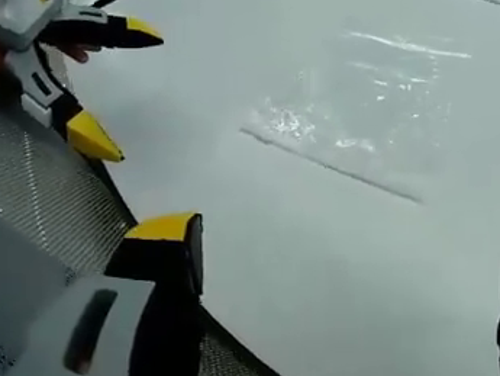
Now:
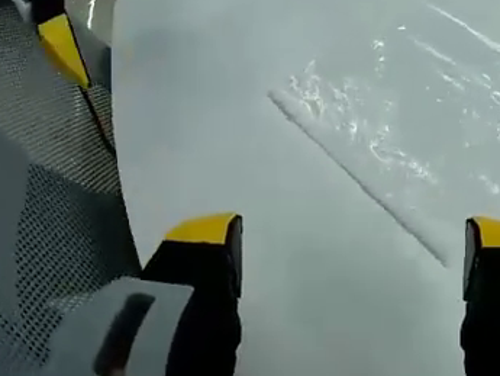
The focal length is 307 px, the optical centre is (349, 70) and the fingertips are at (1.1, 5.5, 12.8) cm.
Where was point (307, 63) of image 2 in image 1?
[264, 100]
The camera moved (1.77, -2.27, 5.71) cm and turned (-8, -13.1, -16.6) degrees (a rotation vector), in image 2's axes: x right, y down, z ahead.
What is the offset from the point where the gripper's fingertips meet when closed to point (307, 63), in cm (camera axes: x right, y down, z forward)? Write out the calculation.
Same point in image 1: (264, 100)
Lens distortion: too large to triangulate
Estimated depth ≈ 24.7 cm
Right of the camera = (x - centre x) * depth / focal length = (307 - 349) * 24.7 / 307 = -3.4 cm
Down from the camera = (y - centre y) * depth / focal length = (63 - 70) * 24.7 / 307 = -0.6 cm
From the fingertips = (right, down, depth) - fingertips = (-3.4, -0.6, 24.7) - (1.1, 5.5, 12.8) = (-4.5, -6.1, 11.9) cm
Between the fingers? no
